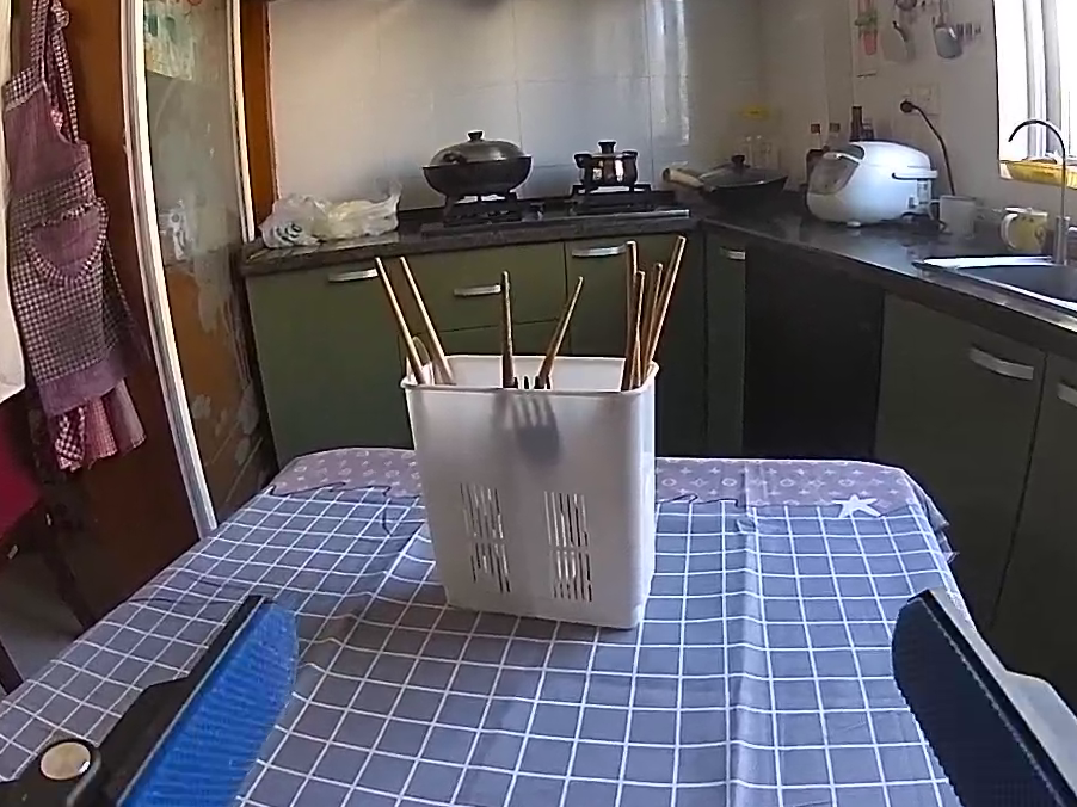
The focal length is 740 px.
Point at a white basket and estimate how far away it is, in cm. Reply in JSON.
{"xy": [535, 485], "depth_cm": 41.0}
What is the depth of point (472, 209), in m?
2.054
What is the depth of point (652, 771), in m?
0.322
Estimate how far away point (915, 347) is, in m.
1.095
